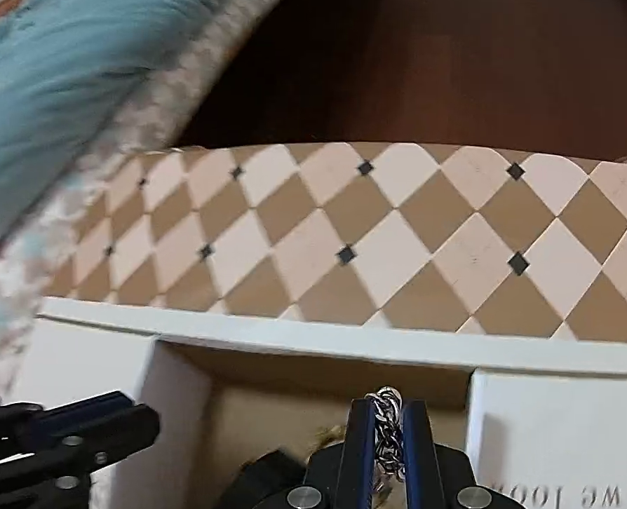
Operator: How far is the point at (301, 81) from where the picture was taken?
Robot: 125.2 cm
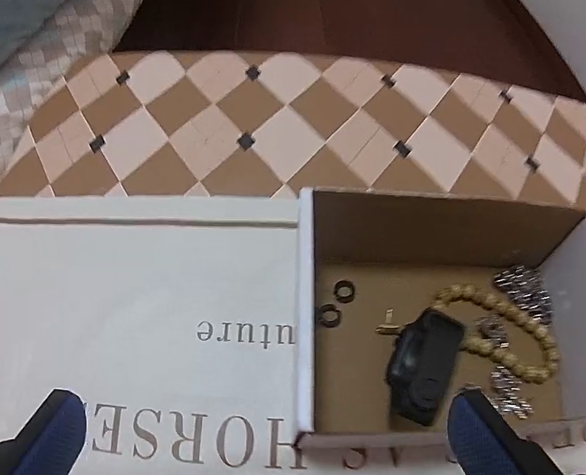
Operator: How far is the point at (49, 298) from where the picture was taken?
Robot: 25.6 cm
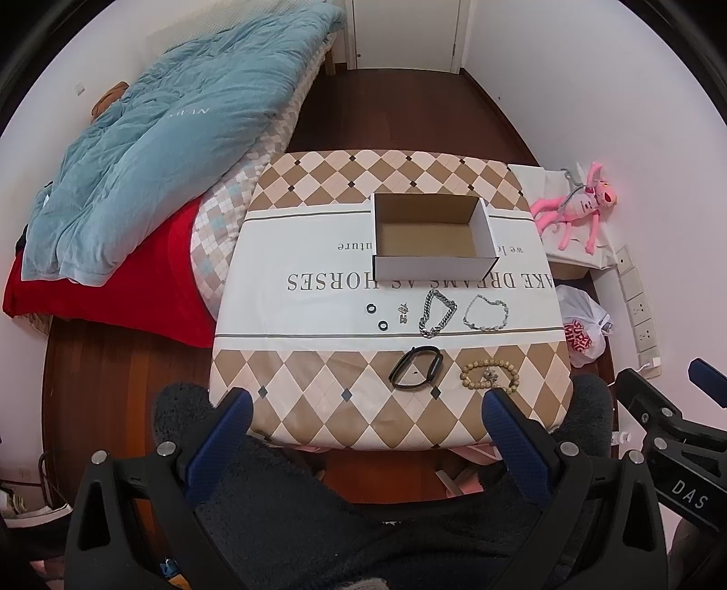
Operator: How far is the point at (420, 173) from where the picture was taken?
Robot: 51.5 cm
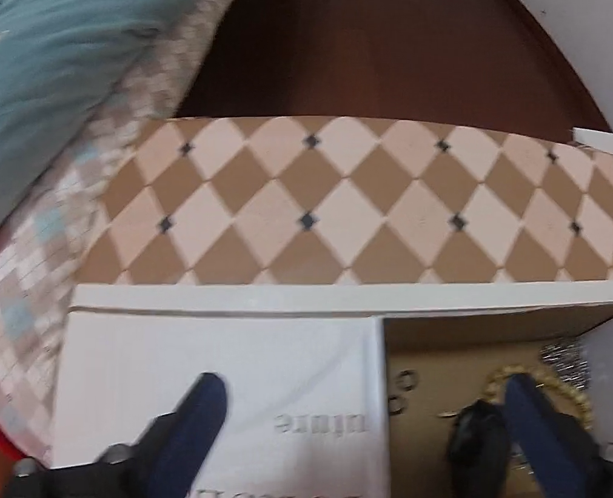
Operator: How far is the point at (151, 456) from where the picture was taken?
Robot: 6.9 cm
